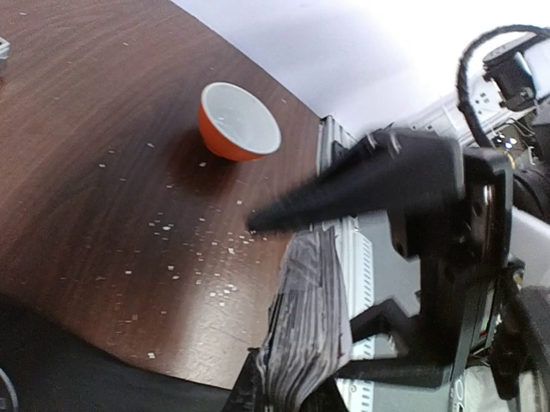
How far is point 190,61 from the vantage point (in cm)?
41.7

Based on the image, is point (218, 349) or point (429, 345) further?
point (218, 349)

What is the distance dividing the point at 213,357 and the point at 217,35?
1.942 ft

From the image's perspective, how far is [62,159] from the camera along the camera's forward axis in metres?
0.21

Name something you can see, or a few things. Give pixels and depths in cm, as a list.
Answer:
- card deck (305, 343): 7.6 cm

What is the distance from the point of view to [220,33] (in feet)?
1.77

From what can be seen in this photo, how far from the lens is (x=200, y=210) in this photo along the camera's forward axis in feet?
0.99

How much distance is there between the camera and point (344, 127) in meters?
0.73

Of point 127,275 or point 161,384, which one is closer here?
point 161,384

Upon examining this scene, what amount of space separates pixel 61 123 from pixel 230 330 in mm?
270

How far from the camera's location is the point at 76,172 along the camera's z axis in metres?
0.22

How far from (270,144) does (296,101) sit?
0.30 m

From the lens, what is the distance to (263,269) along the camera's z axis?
0.33 m

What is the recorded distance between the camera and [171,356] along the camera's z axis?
0.687 ft

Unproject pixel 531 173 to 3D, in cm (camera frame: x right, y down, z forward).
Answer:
(13.8, -2.3, 11.9)

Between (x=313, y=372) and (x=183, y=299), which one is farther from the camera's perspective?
(x=183, y=299)

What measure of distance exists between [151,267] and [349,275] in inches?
11.62

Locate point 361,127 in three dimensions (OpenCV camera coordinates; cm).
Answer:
(20.9, -23.4, 73.2)
